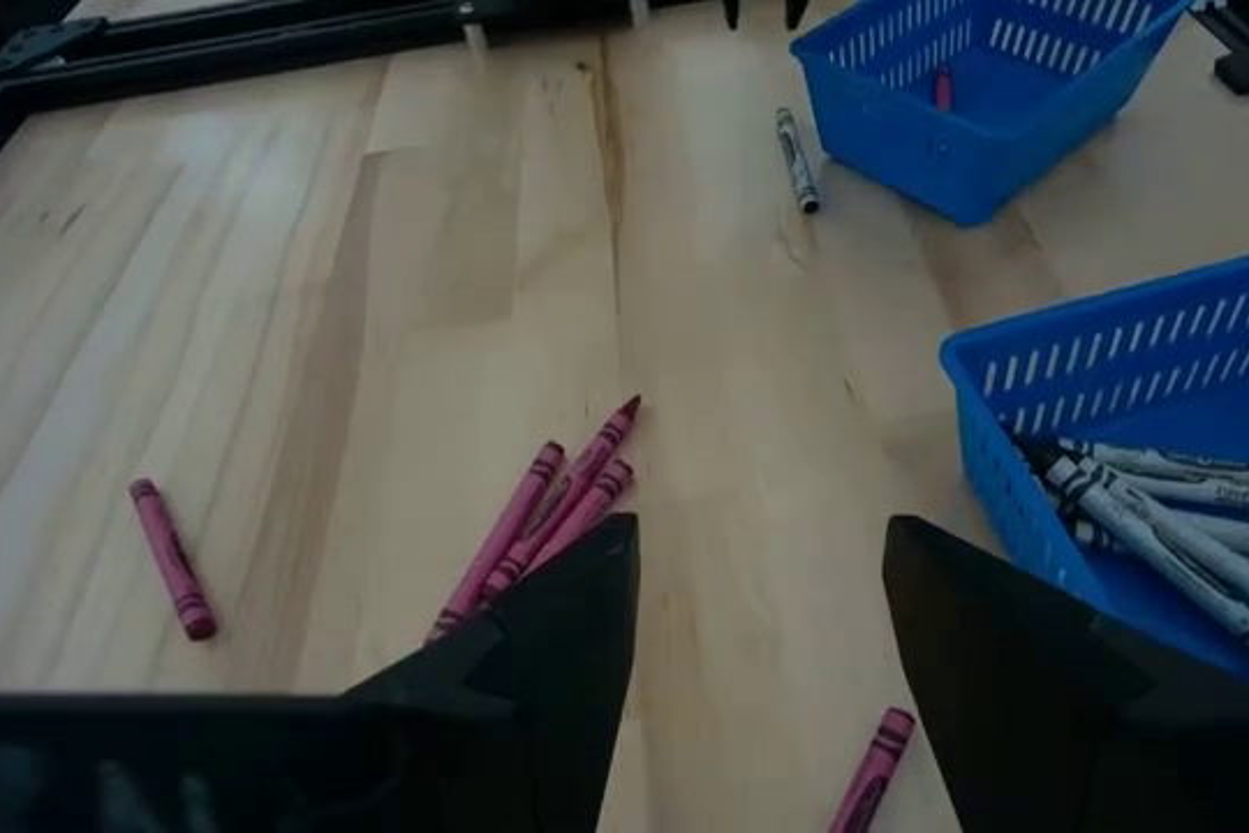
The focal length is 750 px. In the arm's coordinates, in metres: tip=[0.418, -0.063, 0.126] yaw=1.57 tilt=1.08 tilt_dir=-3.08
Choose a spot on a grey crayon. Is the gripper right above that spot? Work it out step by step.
Grey crayon: at (1141, 461)
Where the gripper would land: (791, 795)
Offset right in the image ≈ 0.119 m
Offset up in the image ≈ 0.090 m
Image right, in the arm's axes = (cos(yaw), sin(yaw)) = (cos(1.57), sin(1.57)) = (0.001, 1.000)
Image up, in the arm's axes = (-sin(yaw), cos(yaw)) = (-1.000, 0.001)
Move = offset right × image right + offset up × image up = 0.119 × (0.001, 1.000) + 0.090 × (-1.000, 0.001) = (-0.090, 0.119) m
Target = tip + move = (0.418, -0.063) + (-0.090, 0.119) = (0.328, 0.056) m
Length of the move = √((-0.090)² + 0.119²) = 0.149 m
Lined up (within 0.02 m)? 0.149 ≥ 0.02, so no
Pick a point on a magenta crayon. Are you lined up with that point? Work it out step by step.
Magenta crayon: at (195, 614)
Where the gripper would land: (791, 795)
Offset right in the image ≈ -0.194 m
Offset up in the image ≈ 0.060 m
Image right, in the arm's axes = (cos(yaw), sin(yaw)) = (cos(1.57), sin(1.57)) = (0.001, 1.000)
Image up, in the arm's axes = (-sin(yaw), cos(yaw)) = (-1.000, 0.001)
Move = offset right × image right + offset up × image up = -0.194 × (0.001, 1.000) + 0.060 × (-1.000, 0.001) = (-0.060, -0.194) m
Target = tip + move = (0.418, -0.063) + (-0.060, -0.194) = (0.358, -0.257) m
Length of the move = √((-0.060)² + (-0.194)²) = 0.203 m
Lined up (within 0.02 m)? 0.203 ≥ 0.02, so no
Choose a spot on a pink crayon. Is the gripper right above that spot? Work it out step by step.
Pink crayon: at (493, 554)
Where the gripper would land: (791, 795)
Offset right in the image ≈ -0.093 m
Offset up in the image ≈ 0.076 m
Image right, in the arm's axes = (cos(yaw), sin(yaw)) = (cos(1.57), sin(1.57)) = (0.001, 1.000)
Image up, in the arm's axes = (-sin(yaw), cos(yaw)) = (-1.000, 0.001)
Move = offset right × image right + offset up × image up = -0.093 × (0.001, 1.000) + 0.076 × (-1.000, 0.001) = (-0.076, -0.093) m
Target = tip + move = (0.418, -0.063) + (-0.076, -0.093) = (0.342, -0.156) m
Length of the move = √((-0.076)² + (-0.093)²) = 0.120 m
Lined up (within 0.02 m)? 0.120 ≥ 0.02, so no
